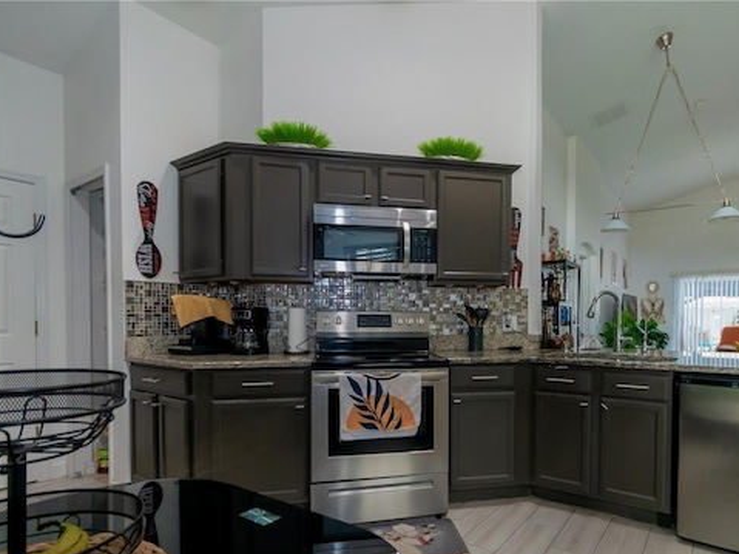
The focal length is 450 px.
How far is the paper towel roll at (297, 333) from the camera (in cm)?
306.4
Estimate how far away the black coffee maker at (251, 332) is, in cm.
305.9
